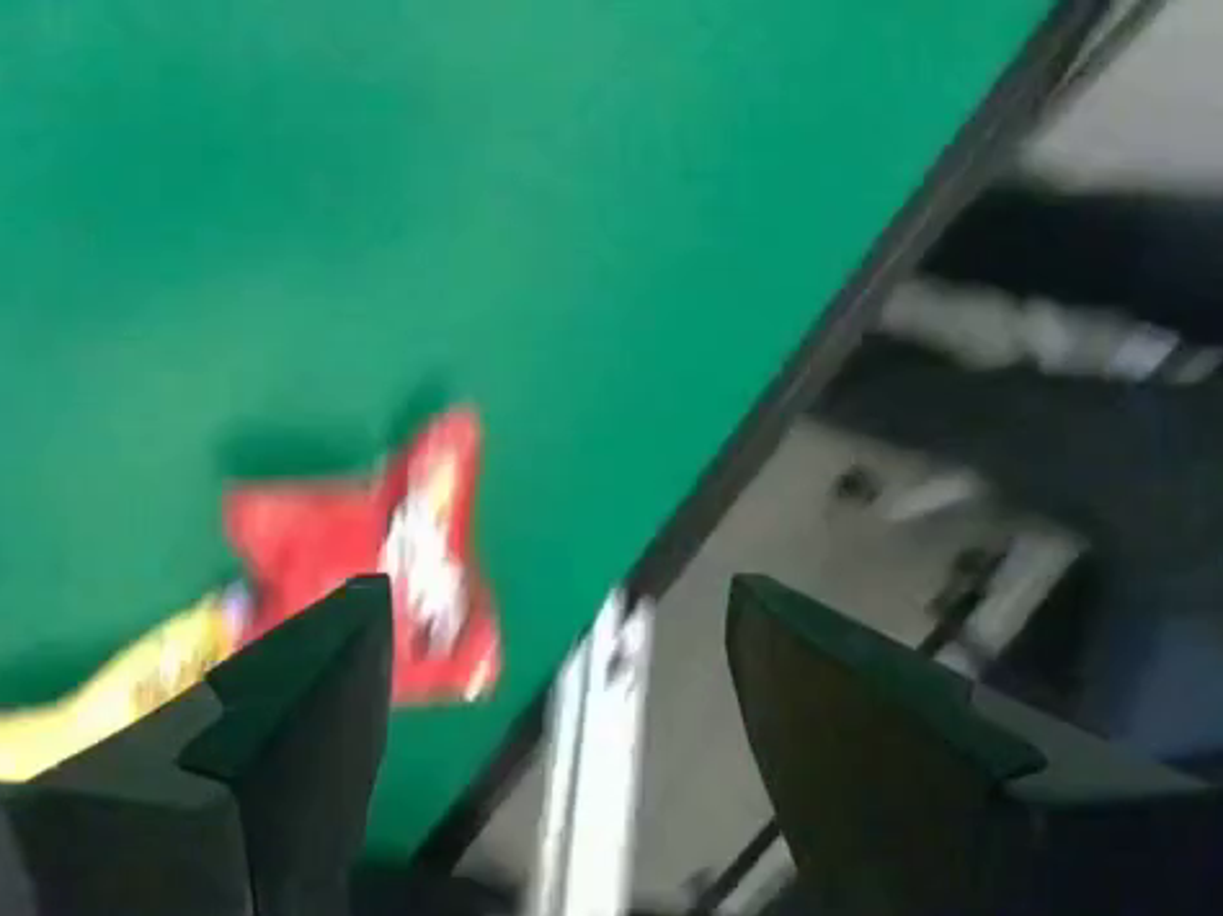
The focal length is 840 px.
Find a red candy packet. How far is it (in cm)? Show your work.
Location: (321, 532)
Endpoints: (252, 574), (470, 553)
Apparent span = √((470 − 252)² + (574 − 553)²) = 219 px
True span ≈ 5.8 cm
Depth = focal length × true span ÷ apparent span = 840 × 5.8 ÷ 219 = 22.2 cm
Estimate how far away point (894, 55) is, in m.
0.213
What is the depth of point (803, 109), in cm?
21.1
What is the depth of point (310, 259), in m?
0.187
